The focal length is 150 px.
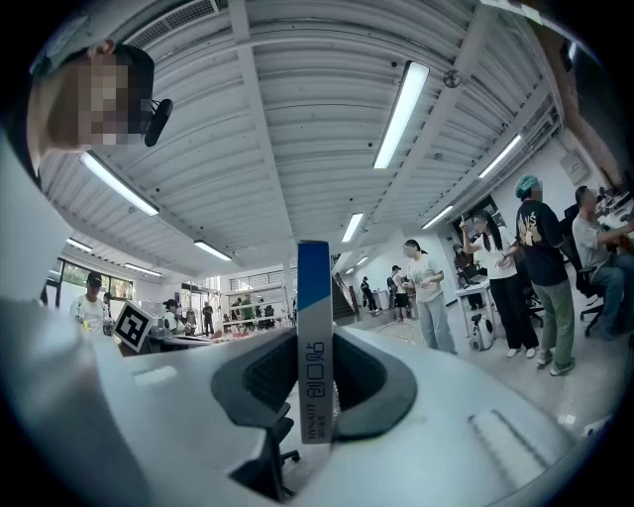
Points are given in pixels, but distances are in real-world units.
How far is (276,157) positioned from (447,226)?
5.520m

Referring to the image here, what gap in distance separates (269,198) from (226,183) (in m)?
0.704

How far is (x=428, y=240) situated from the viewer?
4.094 metres

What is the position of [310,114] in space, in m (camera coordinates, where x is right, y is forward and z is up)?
(-0.068, 1.188, 1.413)

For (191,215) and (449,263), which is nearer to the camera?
(191,215)

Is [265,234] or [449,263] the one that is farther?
[449,263]

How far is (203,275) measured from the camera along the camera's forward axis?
3980mm

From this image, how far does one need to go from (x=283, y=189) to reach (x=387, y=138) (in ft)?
5.105

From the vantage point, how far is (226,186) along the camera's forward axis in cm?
179.5

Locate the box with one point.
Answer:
[314,336]

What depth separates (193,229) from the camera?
239.7 centimetres

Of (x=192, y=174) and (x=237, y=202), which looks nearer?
(x=192, y=174)

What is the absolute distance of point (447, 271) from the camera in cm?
374.3

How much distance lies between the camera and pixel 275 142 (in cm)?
141.3

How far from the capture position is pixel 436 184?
2.617 metres

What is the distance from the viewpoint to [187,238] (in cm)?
223.5

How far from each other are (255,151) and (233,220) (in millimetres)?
1473

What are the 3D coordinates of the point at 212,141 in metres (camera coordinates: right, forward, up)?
(-1.097, 1.155, 1.185)
